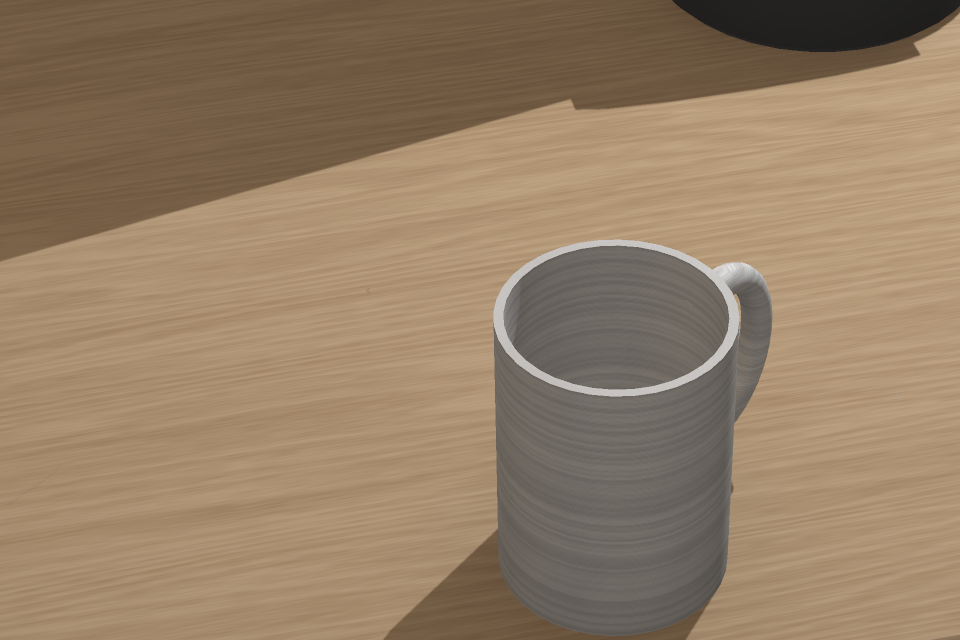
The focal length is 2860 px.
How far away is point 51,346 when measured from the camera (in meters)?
0.994

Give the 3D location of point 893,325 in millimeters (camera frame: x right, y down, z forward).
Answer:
(144, 2, 994)

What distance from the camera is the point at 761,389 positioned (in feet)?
3.179

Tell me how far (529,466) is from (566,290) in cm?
6.1

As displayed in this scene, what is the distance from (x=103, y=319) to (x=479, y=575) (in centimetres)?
18.5

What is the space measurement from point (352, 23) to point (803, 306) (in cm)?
24.5

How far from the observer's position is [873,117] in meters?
1.089

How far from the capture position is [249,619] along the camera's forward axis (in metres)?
0.890

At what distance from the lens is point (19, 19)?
115.2 centimetres

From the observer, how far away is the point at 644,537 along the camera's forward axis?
2.808 ft

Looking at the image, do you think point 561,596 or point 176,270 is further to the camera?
point 176,270

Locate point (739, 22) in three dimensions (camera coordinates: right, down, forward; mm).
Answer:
(102, -117, 1121)

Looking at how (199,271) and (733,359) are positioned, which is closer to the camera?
(733,359)

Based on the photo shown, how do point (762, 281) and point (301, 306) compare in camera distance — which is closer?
point (762, 281)

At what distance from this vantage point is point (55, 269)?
102.7 centimetres

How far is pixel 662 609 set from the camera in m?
0.878

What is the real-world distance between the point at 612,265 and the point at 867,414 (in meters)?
0.130
